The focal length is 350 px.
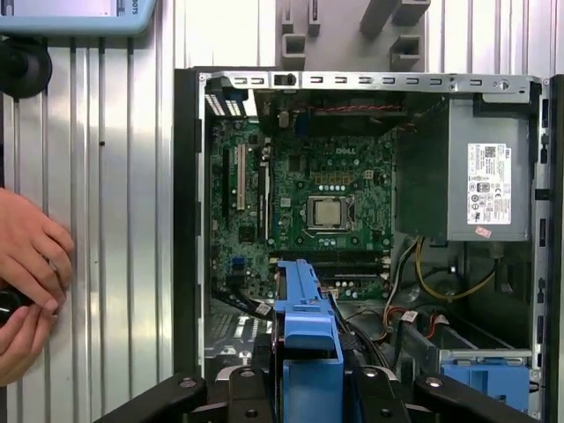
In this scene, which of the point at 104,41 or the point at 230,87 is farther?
the point at 104,41

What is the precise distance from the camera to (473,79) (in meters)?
0.320

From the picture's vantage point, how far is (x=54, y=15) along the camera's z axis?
1.485ft

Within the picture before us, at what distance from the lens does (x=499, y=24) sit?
488mm

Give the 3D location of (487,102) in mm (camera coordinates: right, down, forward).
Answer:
(194, -107, 324)

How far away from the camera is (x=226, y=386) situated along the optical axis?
0.115 m

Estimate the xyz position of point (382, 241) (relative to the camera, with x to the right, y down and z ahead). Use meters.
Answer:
(0.139, 0.033, 0.478)

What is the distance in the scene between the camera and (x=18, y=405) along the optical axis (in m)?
0.493

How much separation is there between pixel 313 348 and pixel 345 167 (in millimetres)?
375

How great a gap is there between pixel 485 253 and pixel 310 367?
1.326ft

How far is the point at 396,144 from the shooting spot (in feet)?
1.578

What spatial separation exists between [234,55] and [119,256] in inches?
12.92

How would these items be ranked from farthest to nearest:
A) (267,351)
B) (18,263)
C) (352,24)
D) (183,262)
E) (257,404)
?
(352,24) > (18,263) > (183,262) > (267,351) > (257,404)

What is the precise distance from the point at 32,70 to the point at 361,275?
533mm

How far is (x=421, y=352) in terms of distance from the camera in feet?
1.227

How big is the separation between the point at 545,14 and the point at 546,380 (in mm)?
485

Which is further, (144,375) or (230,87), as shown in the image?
(144,375)

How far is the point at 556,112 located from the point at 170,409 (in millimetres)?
391

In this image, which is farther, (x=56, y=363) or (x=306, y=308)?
(x=56, y=363)

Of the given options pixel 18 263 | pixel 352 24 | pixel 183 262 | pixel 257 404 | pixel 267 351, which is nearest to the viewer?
pixel 257 404

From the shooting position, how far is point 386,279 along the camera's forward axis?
18.86 inches

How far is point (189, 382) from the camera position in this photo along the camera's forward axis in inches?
4.39

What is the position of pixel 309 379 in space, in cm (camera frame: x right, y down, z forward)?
(1.1, 5.9, 12.6)
